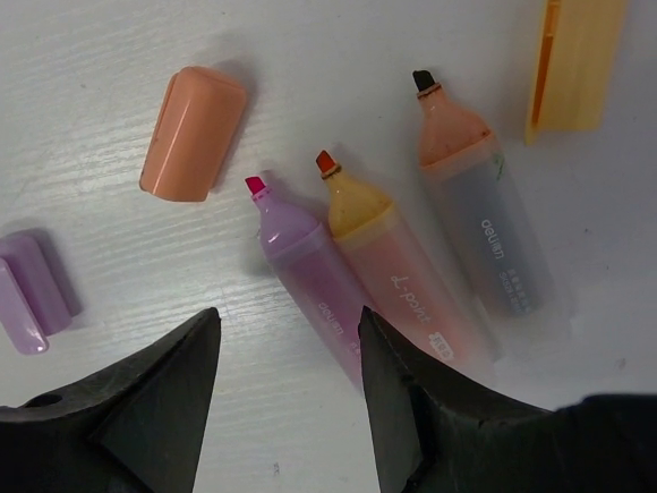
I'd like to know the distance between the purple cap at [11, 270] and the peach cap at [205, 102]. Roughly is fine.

10 cm

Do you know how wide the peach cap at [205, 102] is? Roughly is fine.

2 cm

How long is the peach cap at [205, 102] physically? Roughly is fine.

4 cm

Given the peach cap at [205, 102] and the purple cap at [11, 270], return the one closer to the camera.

the peach cap

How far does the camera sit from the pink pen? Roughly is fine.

15 cm

